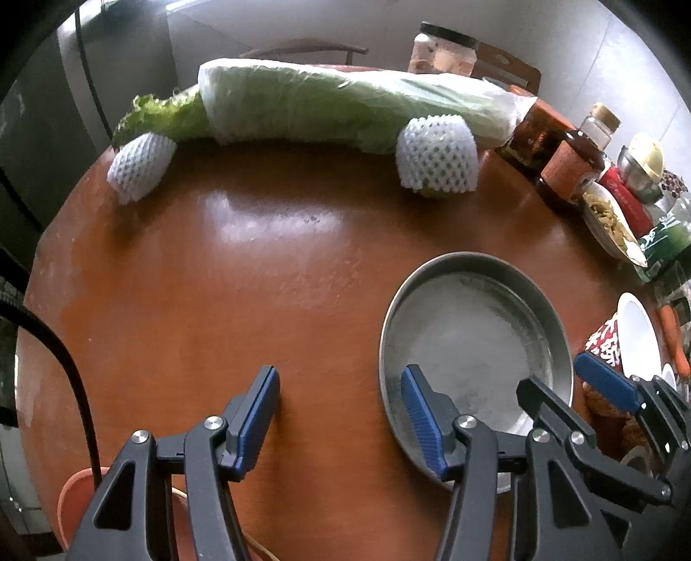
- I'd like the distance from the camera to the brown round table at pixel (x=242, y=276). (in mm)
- From the lens, the brown round table at pixel (x=242, y=276) is about 150 millimetres away.
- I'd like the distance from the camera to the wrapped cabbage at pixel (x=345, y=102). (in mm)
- From the lens, the wrapped cabbage at pixel (x=345, y=102) is about 157 millimetres away.
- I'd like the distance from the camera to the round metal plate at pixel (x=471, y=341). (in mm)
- From the lens, the round metal plate at pixel (x=471, y=341) is about 145 millimetres away.
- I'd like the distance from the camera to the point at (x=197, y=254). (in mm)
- From the lens, the point at (x=197, y=254) is about 153 millimetres away.
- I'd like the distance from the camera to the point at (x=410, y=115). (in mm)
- From the lens, the point at (x=410, y=115) is about 159 millimetres away.
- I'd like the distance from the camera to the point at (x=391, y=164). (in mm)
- From the lens, the point at (x=391, y=164) is about 209 millimetres away.
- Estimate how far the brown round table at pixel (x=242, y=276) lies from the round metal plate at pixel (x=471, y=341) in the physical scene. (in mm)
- The direct distance between the round metal plate at pixel (x=471, y=341) and the brown round table at pixel (x=242, y=276) works out to 143 millimetres.
